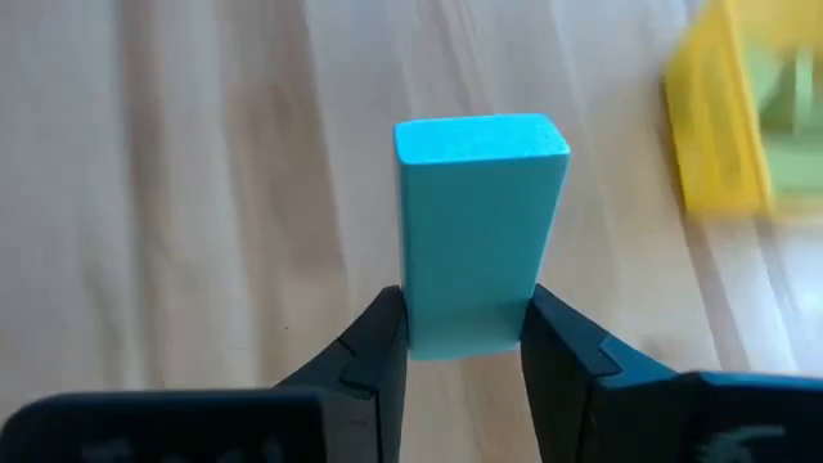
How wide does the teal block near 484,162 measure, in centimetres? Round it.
3 cm

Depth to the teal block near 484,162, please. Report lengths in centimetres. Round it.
7 cm

